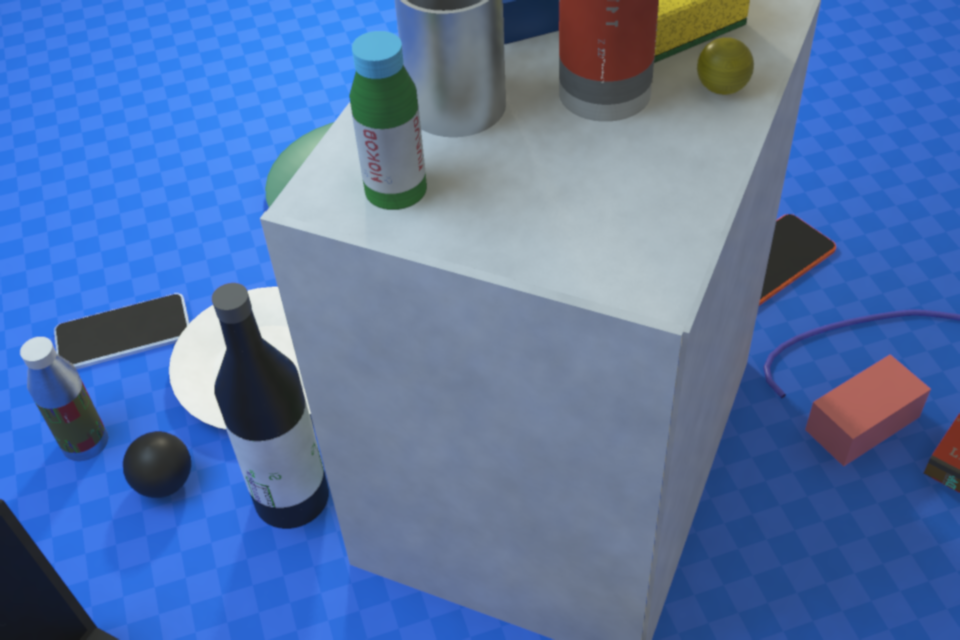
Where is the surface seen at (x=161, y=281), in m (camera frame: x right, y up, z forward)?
(-0.378, 0.046, 1.379)

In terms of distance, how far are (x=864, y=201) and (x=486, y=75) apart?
78.0 cm

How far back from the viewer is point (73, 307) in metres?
1.357

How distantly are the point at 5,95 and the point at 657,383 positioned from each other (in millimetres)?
1240

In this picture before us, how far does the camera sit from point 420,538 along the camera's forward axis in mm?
1019

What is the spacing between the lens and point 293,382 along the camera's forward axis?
1.023 metres

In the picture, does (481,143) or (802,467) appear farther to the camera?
(802,467)

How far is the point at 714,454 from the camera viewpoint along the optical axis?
117.0 cm

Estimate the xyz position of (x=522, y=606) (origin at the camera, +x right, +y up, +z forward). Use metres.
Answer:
(0.038, -0.255, 1.036)

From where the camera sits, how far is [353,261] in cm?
76.4

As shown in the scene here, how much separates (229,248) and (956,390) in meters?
0.842

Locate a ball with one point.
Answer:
[725,66]

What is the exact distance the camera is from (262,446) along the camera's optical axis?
1.041 metres

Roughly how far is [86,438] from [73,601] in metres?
0.206

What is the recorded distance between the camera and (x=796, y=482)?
3.797 ft

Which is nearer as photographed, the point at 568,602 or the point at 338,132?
the point at 338,132

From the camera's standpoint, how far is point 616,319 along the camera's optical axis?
0.701 metres

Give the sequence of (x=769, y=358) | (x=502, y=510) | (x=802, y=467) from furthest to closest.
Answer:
(x=769, y=358) → (x=802, y=467) → (x=502, y=510)
